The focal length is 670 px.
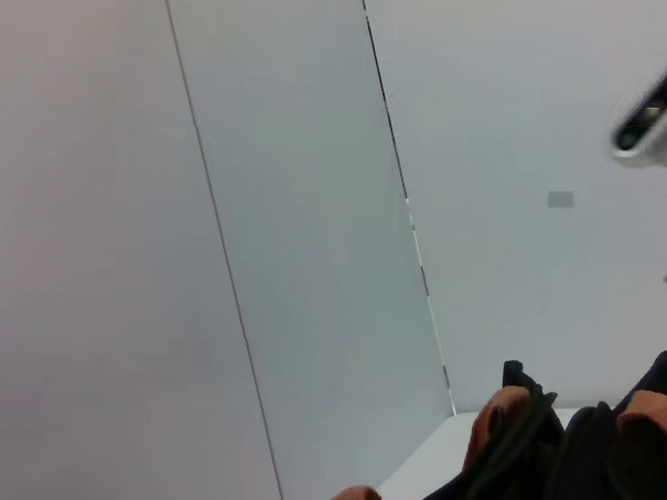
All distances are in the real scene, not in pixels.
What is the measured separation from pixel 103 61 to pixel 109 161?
0.08 meters

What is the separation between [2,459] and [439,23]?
71.4 cm

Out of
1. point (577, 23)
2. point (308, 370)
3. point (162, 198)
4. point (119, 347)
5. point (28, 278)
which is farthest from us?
point (577, 23)

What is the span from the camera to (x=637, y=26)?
0.78 metres

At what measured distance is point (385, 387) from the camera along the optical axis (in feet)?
2.60

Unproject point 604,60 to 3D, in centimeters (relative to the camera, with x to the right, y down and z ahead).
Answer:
(31.5, -22.1, 79.6)

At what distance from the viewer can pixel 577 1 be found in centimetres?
79.7

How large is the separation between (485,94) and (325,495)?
523mm

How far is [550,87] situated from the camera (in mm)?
826

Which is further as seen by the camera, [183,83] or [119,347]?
[183,83]

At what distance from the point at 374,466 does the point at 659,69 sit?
0.55 m

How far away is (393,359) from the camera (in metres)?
0.82

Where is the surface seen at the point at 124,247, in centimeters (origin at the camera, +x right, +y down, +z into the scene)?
(-15.3, -0.2, 48.9)

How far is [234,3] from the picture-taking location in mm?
659

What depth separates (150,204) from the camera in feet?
1.70

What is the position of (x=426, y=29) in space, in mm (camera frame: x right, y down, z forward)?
(120, -287, 879)

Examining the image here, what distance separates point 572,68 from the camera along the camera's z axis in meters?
0.81

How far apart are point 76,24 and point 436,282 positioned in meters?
0.59

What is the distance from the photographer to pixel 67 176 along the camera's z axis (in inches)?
18.01

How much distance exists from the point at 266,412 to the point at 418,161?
44.9 cm

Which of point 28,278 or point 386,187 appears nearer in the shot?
point 28,278

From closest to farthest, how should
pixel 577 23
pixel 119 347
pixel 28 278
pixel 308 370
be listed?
pixel 28 278
pixel 119 347
pixel 308 370
pixel 577 23

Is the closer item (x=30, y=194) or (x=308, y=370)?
(x=30, y=194)
